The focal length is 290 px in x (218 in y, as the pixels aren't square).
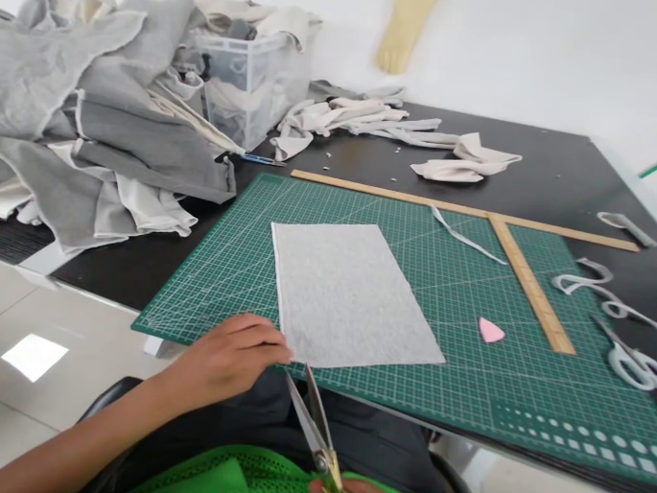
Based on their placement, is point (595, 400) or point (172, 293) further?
point (595, 400)

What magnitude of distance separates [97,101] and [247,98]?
0.279m

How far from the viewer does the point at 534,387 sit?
409 millimetres

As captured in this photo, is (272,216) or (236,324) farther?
(272,216)

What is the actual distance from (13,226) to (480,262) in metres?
0.766

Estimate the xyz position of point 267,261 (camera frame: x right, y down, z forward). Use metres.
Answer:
(-0.093, 0.030, 0.444)

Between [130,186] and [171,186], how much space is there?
0.198 ft

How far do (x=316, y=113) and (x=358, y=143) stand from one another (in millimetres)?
154

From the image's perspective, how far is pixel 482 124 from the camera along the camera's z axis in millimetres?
1062

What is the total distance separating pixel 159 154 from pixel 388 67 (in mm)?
969

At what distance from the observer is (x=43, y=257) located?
0.363 m

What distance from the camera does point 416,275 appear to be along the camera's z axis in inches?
19.33

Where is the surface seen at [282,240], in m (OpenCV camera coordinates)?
(-0.076, -0.014, 0.474)

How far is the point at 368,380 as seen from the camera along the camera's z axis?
35.8 centimetres

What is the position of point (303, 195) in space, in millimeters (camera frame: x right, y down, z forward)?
(-50, -135, 576)

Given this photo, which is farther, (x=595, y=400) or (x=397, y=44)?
(x=397, y=44)

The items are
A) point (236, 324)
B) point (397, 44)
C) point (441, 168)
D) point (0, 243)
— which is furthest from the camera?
point (397, 44)

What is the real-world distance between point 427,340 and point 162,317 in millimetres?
335

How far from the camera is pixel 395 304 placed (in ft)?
1.440

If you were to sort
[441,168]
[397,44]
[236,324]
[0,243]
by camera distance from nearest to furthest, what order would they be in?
[236,324]
[0,243]
[441,168]
[397,44]

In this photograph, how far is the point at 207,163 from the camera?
0.484 metres

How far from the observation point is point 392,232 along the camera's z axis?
55.4 cm

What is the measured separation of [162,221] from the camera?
1.370ft
